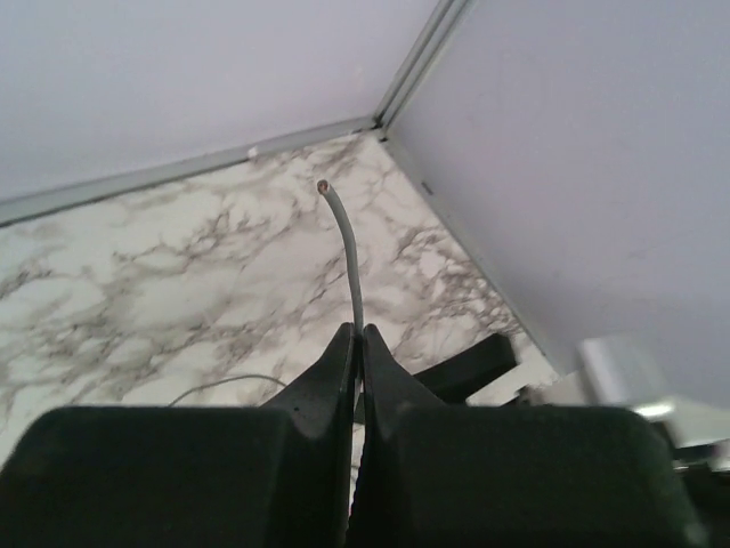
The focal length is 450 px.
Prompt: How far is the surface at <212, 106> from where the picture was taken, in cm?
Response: Depth: 57.4 centimetres.

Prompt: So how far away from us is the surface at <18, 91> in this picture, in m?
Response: Maybe 0.406 metres.

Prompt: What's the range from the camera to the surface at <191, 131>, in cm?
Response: About 58.7 centimetres.

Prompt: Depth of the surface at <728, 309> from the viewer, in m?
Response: Around 0.568 metres.

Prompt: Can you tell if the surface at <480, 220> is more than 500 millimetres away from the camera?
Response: yes

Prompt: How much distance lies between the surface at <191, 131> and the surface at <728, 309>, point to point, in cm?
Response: Around 73.5 centimetres, point to point.

